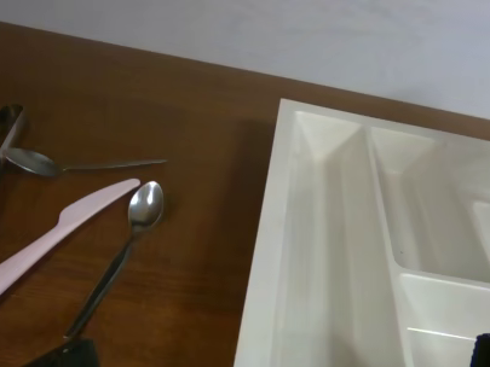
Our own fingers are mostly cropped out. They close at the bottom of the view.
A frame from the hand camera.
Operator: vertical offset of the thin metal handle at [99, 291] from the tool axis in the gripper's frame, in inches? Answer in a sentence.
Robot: For the arm to point straight at the thin metal handle at [99, 291], its up/down shift in gripper coordinates is 3 inches down.
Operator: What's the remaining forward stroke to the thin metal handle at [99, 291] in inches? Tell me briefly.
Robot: 6 inches ahead.
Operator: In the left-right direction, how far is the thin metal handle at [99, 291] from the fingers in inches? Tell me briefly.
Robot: Roughly 5 inches left for the thin metal handle at [99, 291].
